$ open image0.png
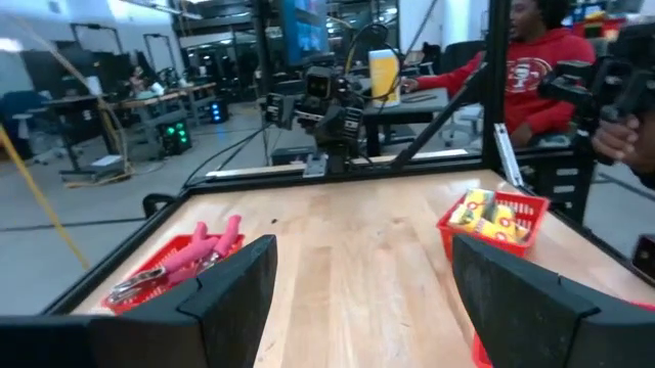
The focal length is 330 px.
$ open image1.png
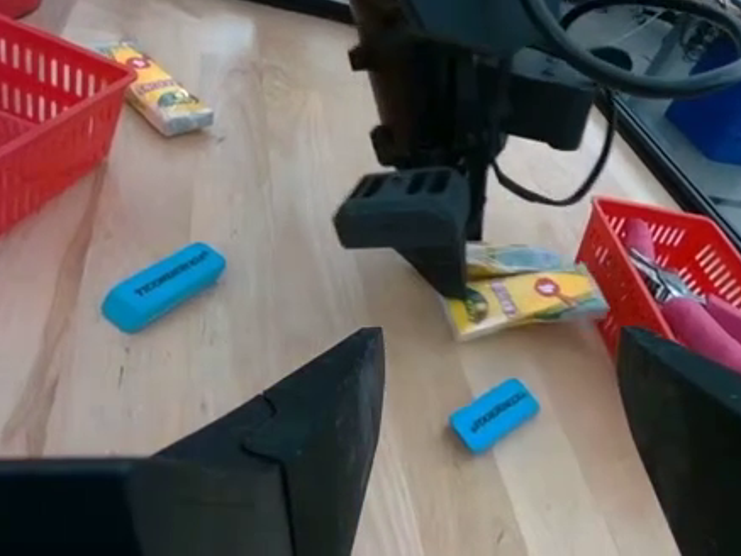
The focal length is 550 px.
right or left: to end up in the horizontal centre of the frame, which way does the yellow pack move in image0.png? left
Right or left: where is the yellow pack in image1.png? left
